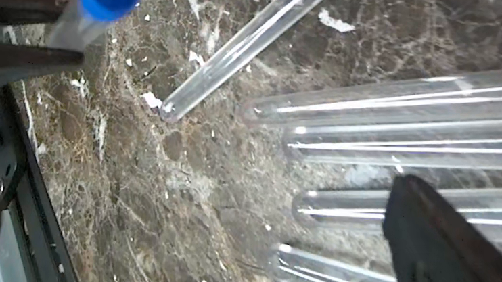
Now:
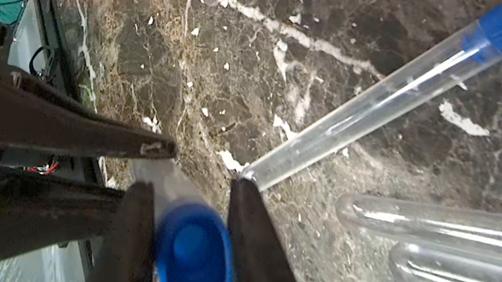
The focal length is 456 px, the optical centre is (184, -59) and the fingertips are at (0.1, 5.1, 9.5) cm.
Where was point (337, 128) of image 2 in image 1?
[239, 49]
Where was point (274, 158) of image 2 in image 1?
[188, 86]
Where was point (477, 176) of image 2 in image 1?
[346, 63]
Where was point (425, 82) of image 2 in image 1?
out of view
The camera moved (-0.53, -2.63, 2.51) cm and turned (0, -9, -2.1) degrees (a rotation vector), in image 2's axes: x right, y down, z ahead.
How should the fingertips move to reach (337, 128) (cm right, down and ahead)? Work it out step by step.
Match in image 1: (239, 49)
Lens distortion: small
Without the rotation = (239, 49) rotated by (0, 9, 2.1) degrees = (309, 56)
Parallax in y = 56 - 128 = -72 px
Pixels from centre = 56 - (-59) = 115 px
Depth = (focal length × move down - pixels from centre × move ahead) / parallax = (456 × (-2.63) - 115 × 2.51) / (-72) = (-1199.28 - 288.65) / (-72) = -1487.93 / (-72) = 20.7 cm
Right of the camera ≈ 6.9 cm
Down from the camera ≈ 7.9 cm
From the fingertips = (right, down, depth) - fingertips = (6.9, 7.9, 20.7) - (0.1, 5.1, 9.5) = (6.8, 2.8, 11.2) cm
Would closing now pinch that exact spot? no
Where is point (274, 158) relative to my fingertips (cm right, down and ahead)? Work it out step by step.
Match in image 1: (188, 86)
Lens distortion: small
Without the rotation = (188, 86) rotated by (0, 9, 2.1) degrees = (255, 89)
Parallax in y = 89 - 158 = -69 px
Pixels from centre = 89 - (-59) = 148 px
Depth = (focal length × move down - pixels from centre × move ahead) / parallax = (456 × (-2.63) - 148 × 2.51) / (-69) = (-1199.28 - 371.48) / (-69) = -1570.76 / (-69) = 22.8 cm
Right of the camera ≈ 4.5 cm
Down from the camera ≈ 10.1 cm
From the fingertips = (right, down, depth) - fingertips = (4.5, 10.1, 22.8) - (0.1, 5.1, 9.5) = (4.4, 5.0, 13.3) cm
Would closing now pinch that exact spot? no
